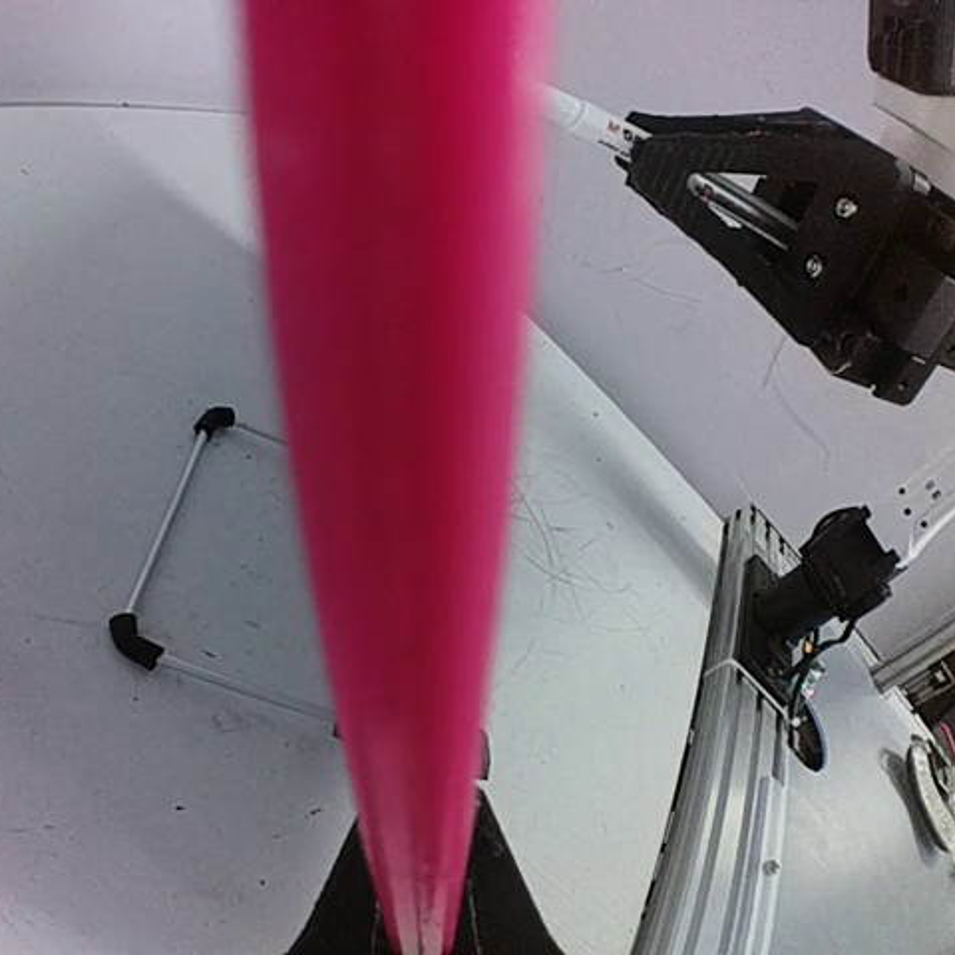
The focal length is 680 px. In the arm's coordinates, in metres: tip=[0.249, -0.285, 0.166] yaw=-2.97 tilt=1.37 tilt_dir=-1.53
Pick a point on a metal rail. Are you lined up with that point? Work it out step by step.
Metal rail: pixel (727, 798)
Going straight down, the gripper lands at: (156, 929)
Offset right in the picture ≈ 0.338 m
Offset up in the picture ≈ 0.119 m
Picture right, in the arm's axes = (cos(yaw), sin(yaw)) = (cos(-2.97), sin(-2.97)) = (-0.985, -0.171)
Picture up, in the arm's axes = (-sin(yaw), cos(yaw)) = (0.171, -0.985)
Move = offset right * picture right + offset up * picture up = 0.338 * (-0.985, -0.171) + 0.119 * (0.171, -0.985) = (-0.313, -0.175) m
Target = tip + move = (0.249, -0.285) + (-0.313, -0.175) = (-0.064, -0.460) m
Length of the move = sqrt((-0.313)^2 + (-0.175)^2) = 0.359 m
Lined up (within 0.02 m)? 0.359 >= 0.02, so no
